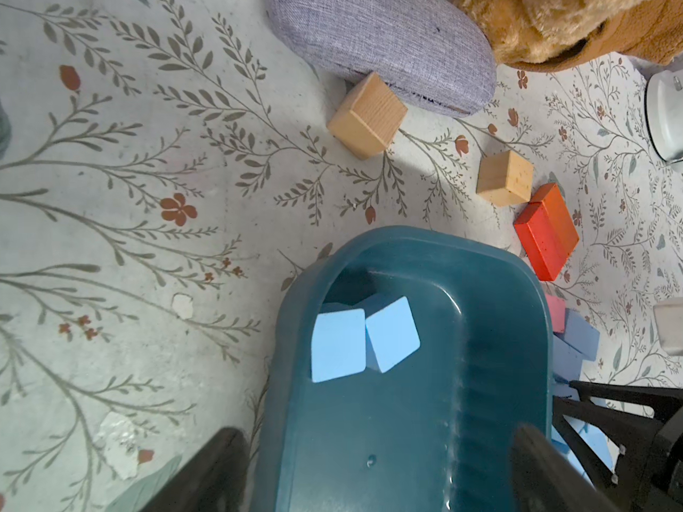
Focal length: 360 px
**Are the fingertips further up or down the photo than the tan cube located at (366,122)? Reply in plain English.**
The fingertips are further down in the photo.

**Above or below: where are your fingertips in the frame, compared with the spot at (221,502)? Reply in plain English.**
The fingertips appear above the spot at (221,502) in the frame.

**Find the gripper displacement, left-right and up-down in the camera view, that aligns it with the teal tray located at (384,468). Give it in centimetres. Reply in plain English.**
For the TCP to aim directly at the teal tray located at (384,468), the required in-plane correction is 0.1 centimetres left and 12.1 centimetres down.

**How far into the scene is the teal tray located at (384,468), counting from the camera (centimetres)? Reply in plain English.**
The teal tray located at (384,468) has a depth from the camera of 21.3 centimetres.

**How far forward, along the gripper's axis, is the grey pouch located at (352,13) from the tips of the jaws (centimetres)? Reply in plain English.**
Along where the gripper points, the separation between its tips and the grey pouch located at (352,13) is 15.0 centimetres.

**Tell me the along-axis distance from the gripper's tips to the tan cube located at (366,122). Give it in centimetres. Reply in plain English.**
The gripper's remaining advance to be level with the tan cube located at (366,122) is 13.9 centimetres.

